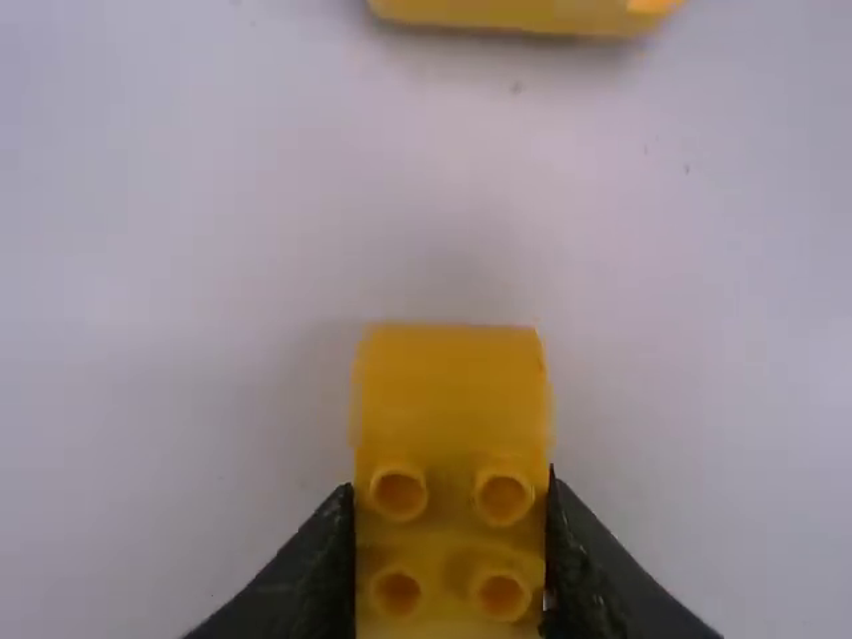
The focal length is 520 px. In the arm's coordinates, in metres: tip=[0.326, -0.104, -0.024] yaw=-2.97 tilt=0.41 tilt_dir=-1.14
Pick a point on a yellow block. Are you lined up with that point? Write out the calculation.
Yellow block: pixel (453, 519)
Where the gripper would land: (440, 513)
Offset right in the image ≈ 0.004 m
Offset up in the image ≈ 0.004 m
Image right, in the arm's axes = (cos(yaw), sin(yaw)) = (cos(-2.97), sin(-2.97)) = (-0.985, -0.171)
Image up, in the arm's axes = (-sin(yaw), cos(yaw)) = (0.171, -0.985)
Move = offset right · image right + offset up · image up = 0.004 · (-0.985, -0.171) + 0.004 · (0.171, -0.985) = (-0.003, -0.005) m
New position = tip + move = (0.326, -0.104) + (-0.003, -0.005) = (0.323, -0.109) m
Distance to move = √((-0.003)² + (-0.005)²) = 0.006 m
Lined up (within 0.02 m)? 0.006 < 0.02, so yes
